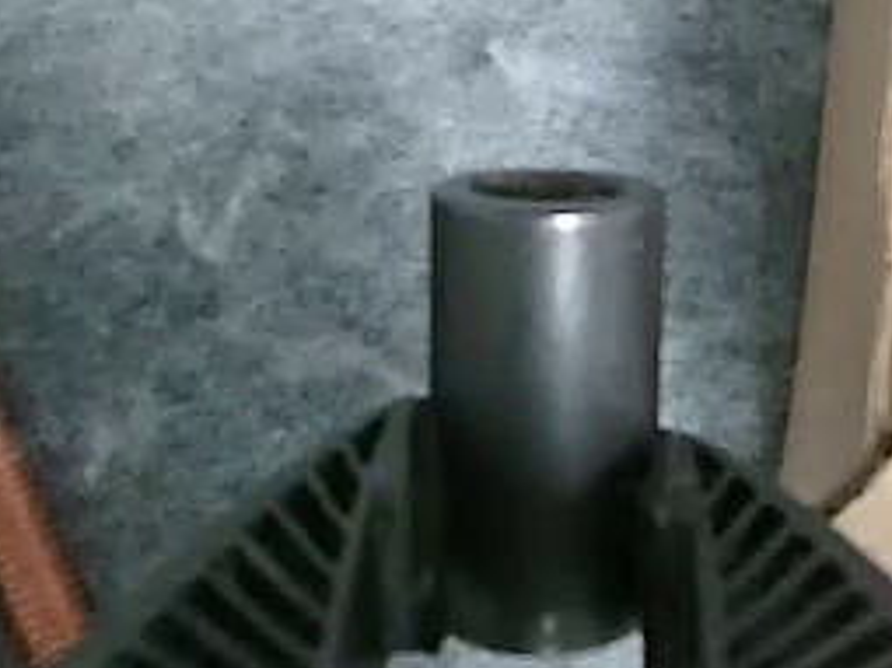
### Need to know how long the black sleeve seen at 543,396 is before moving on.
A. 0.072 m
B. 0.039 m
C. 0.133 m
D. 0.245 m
B.

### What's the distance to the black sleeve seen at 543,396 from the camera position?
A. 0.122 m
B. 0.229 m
A.

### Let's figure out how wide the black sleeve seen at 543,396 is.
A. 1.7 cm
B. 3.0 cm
A.

